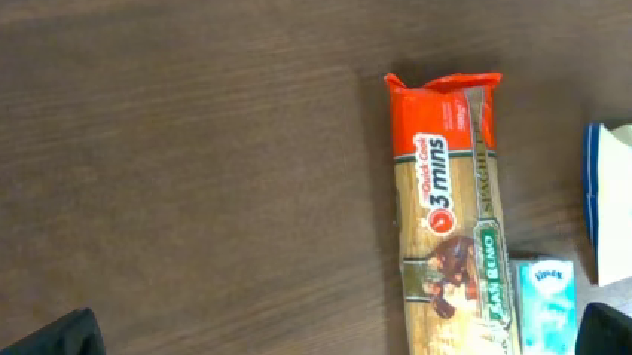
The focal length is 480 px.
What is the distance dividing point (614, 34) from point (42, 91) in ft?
1.622

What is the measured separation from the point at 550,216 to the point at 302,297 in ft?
0.729

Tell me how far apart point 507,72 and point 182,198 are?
0.965 ft

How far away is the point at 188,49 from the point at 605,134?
1.151ft

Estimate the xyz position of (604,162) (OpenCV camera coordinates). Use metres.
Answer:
(0.240, -0.012, 0.386)

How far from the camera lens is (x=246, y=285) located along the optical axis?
364 millimetres

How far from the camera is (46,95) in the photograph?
362 mm

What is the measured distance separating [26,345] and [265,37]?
340 millimetres

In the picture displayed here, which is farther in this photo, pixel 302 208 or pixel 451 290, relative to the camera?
pixel 302 208

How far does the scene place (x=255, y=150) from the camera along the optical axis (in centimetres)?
37.8

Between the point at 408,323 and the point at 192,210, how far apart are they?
0.183 m

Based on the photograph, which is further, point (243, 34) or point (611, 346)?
point (243, 34)

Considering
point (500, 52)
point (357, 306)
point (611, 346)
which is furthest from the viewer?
point (500, 52)

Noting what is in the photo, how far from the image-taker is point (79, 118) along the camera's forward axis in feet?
1.192

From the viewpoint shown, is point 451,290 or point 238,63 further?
point 238,63

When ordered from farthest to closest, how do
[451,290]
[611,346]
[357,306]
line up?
[357,306] > [451,290] > [611,346]

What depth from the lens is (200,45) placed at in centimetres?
38.2

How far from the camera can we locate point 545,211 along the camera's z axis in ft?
1.325

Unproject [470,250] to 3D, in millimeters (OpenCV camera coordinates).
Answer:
(114, 53, 350)

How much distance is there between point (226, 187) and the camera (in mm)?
371

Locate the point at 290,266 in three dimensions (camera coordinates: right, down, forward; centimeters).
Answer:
(-1.9, 6.7, 37.0)

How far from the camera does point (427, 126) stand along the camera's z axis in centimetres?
35.7

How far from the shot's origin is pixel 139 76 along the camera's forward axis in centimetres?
37.3
